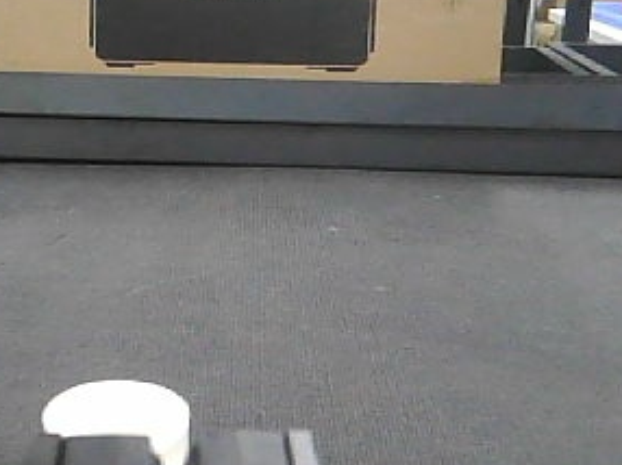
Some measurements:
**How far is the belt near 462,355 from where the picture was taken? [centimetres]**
58.5

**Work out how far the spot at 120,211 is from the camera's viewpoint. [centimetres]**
78.4

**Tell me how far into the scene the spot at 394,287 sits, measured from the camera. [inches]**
26.5

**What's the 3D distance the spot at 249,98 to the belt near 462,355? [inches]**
15.5

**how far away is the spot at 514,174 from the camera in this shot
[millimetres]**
949

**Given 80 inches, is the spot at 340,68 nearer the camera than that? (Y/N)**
Y

